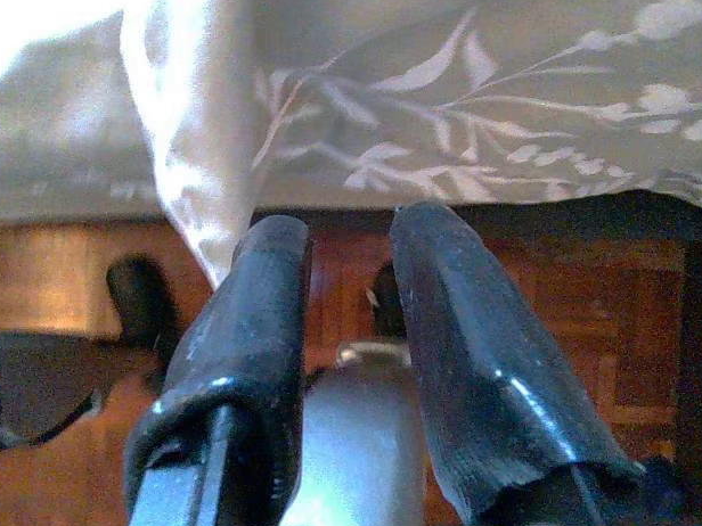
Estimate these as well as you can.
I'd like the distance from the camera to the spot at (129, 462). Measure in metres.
0.062 m

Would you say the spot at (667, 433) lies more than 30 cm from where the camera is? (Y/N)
Y

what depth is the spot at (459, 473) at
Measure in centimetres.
6.7 cm

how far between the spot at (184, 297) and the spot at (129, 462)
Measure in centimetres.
63.0 cm

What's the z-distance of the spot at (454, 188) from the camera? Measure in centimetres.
31.2 cm

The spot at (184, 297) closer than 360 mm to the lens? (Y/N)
N

